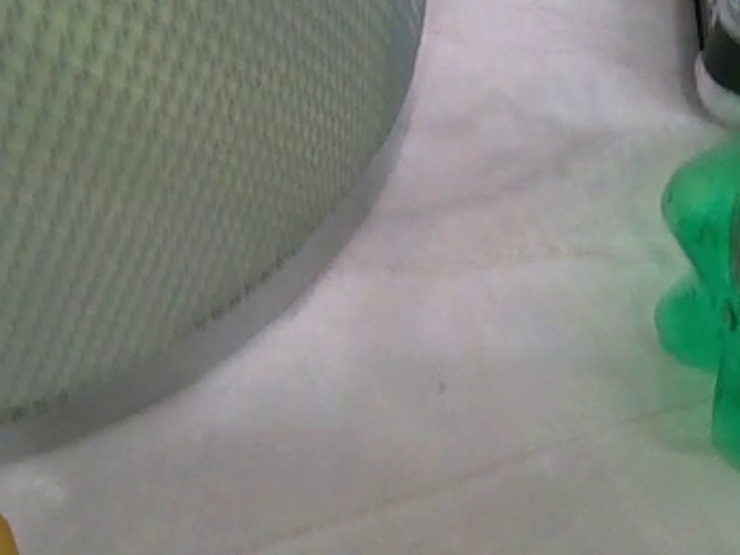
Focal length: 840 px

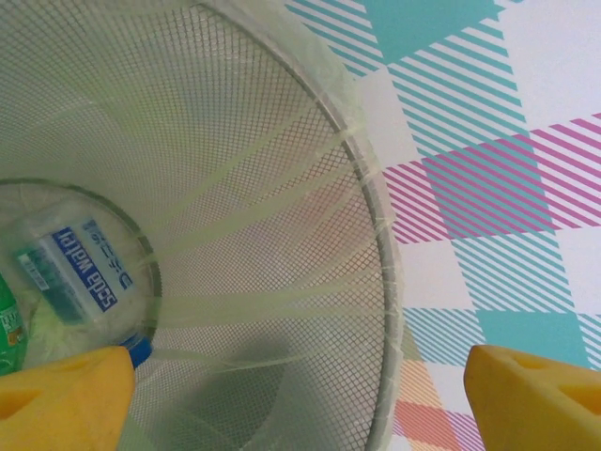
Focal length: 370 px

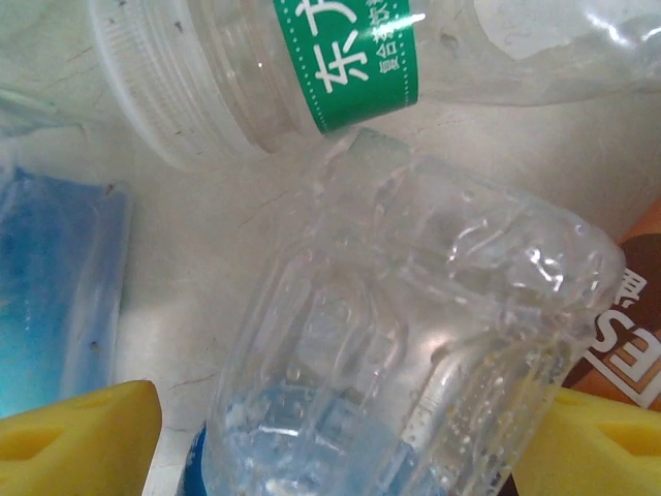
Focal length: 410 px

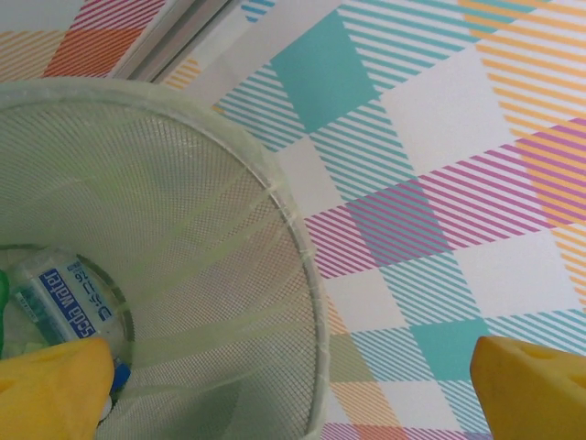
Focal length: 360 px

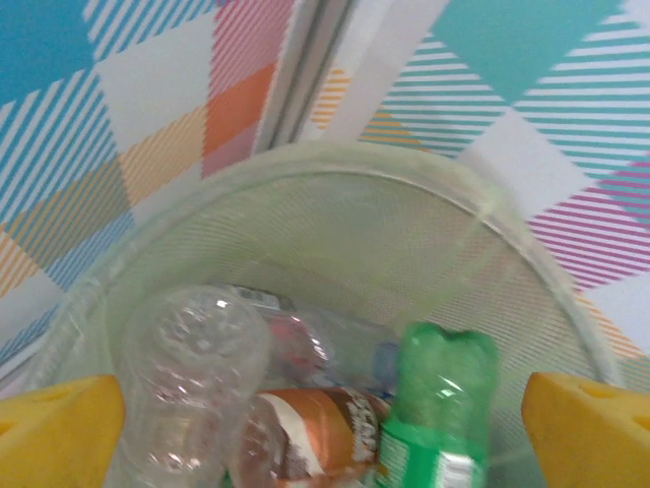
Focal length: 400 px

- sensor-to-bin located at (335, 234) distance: 254 mm
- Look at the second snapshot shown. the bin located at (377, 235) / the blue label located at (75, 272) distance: 250 mm
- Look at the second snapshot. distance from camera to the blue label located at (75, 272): 306 mm
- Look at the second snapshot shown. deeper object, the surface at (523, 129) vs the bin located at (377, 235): The surface at (523, 129)
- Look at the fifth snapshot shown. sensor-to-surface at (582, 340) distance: 206 mm
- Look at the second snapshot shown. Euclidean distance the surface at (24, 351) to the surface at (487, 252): 407 mm
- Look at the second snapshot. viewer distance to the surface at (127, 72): 188 mm
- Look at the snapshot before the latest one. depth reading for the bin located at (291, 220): 280 mm
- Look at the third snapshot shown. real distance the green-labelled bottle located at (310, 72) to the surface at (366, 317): 60 mm
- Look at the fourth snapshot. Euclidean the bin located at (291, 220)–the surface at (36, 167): 176 mm
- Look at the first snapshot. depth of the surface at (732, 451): 137 mm
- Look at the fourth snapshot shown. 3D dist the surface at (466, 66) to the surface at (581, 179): 132 mm
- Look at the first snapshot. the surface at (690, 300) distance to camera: 148 mm
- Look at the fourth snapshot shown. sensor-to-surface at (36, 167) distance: 229 mm
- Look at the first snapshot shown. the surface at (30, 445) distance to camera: 159 mm
